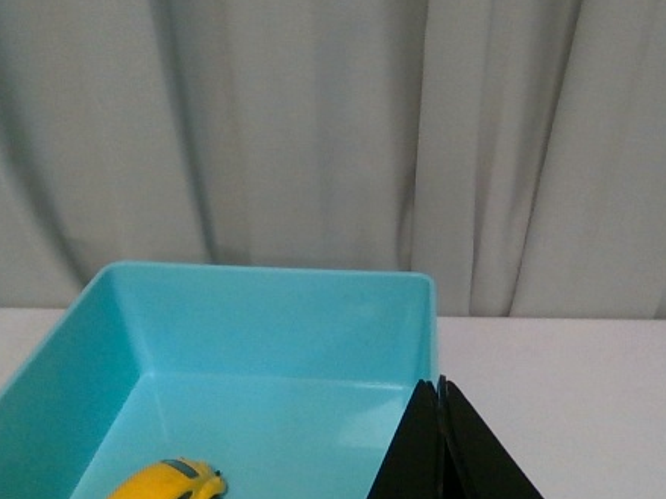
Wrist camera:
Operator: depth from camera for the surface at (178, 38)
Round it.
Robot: It's 17 in away.
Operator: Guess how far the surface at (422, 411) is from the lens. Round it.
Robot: I'd estimate 3 in.
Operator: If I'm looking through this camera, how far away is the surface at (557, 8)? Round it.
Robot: Roughly 16 in from the viewpoint.
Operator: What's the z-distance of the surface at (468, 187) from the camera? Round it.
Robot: Roughly 17 in.
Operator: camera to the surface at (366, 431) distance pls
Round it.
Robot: It's 17 in away.
